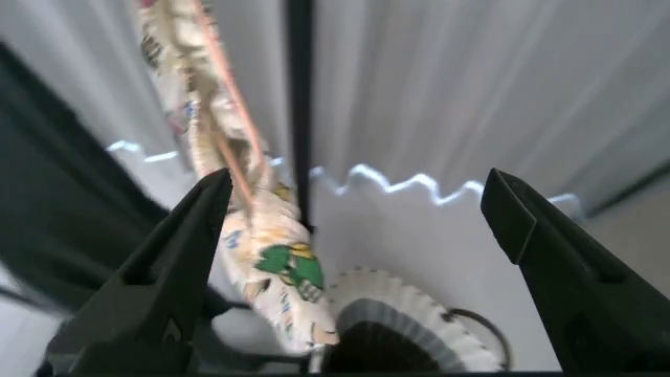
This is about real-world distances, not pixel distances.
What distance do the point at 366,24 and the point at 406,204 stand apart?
2.329 feet

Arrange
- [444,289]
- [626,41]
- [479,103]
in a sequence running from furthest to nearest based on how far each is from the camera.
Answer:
[444,289] → [479,103] → [626,41]

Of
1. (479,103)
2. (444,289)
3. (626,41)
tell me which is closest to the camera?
(626,41)

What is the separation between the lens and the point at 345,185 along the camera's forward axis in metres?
1.325

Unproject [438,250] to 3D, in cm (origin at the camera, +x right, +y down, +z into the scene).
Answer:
(38.3, 22.3, 122.7)

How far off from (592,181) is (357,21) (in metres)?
1.106

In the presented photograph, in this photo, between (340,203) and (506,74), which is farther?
(340,203)

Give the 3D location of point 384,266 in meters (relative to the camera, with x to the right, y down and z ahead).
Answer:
(0.183, 0.271, 1.191)

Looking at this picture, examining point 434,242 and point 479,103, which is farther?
point 434,242

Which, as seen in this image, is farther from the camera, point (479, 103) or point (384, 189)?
point (384, 189)

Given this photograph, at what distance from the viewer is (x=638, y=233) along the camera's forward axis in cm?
102.6

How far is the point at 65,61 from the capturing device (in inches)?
39.23

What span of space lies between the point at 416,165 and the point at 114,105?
1.067 m

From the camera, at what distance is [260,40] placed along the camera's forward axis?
85.5 cm

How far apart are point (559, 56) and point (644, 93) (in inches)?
12.21

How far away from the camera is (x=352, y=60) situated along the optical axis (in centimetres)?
87.5

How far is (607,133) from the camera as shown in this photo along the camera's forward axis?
3.395ft

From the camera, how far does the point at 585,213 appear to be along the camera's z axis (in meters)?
1.268

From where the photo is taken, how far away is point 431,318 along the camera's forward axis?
2.325 feet

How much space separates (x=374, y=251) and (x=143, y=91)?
93.1 centimetres

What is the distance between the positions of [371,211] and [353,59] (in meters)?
0.597

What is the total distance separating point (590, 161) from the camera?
1157mm

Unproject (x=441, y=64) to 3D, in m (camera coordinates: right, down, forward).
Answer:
(0.278, -0.321, 0.862)
